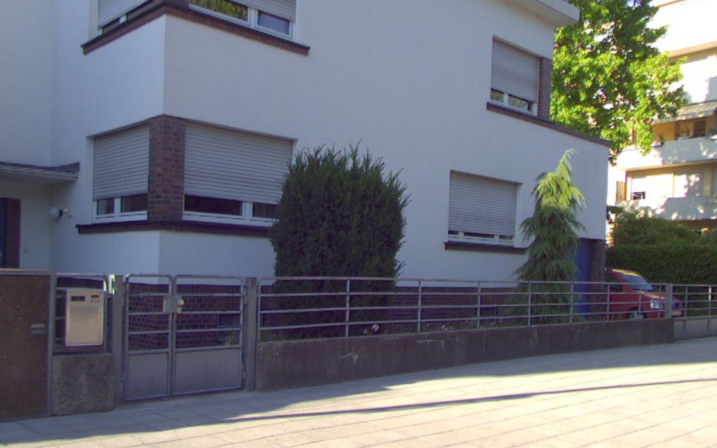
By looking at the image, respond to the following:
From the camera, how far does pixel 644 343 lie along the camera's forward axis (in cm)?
1420

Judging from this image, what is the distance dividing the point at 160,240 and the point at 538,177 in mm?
10558

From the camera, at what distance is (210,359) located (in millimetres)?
7105

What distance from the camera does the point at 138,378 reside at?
21.2 ft

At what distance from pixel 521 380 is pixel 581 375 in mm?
1146

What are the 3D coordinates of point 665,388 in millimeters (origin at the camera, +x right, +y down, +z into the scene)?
(3827, 2005, 9202)

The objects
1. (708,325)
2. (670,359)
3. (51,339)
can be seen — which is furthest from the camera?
(708,325)

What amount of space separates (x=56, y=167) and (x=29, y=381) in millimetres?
7980

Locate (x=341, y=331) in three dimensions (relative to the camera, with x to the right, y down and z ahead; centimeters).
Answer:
(-25, 139, 937)

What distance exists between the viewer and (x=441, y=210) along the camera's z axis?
1482 cm

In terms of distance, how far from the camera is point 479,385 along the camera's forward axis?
8.32 m

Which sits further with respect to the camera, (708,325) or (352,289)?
(708,325)

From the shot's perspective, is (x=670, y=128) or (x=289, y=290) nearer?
(x=289, y=290)

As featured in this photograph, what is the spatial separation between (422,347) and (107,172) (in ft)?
20.0

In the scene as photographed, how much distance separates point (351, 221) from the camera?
9.41 meters

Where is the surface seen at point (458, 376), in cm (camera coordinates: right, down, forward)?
(123, 185, 886)

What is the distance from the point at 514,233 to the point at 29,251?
35.9 ft

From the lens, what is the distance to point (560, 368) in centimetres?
1004

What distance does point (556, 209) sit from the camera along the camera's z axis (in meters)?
15.0

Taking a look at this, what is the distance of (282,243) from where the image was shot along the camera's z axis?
32.3 feet

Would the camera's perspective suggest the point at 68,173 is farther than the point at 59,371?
Yes

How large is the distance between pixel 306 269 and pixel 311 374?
169 cm

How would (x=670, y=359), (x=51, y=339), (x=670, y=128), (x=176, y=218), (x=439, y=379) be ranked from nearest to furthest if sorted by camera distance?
(x=51, y=339) < (x=439, y=379) < (x=176, y=218) < (x=670, y=359) < (x=670, y=128)
